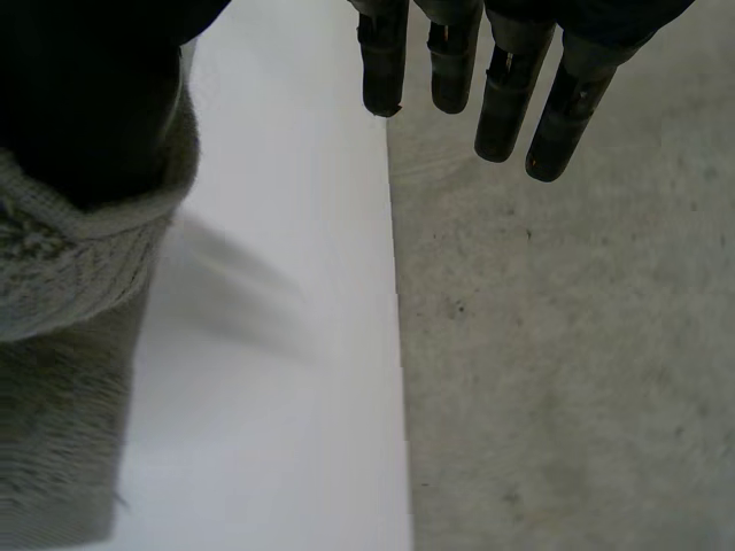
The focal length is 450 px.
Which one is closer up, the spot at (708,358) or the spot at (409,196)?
the spot at (708,358)
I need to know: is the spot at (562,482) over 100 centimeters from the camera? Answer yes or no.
no
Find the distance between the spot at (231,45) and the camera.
35.5 centimeters
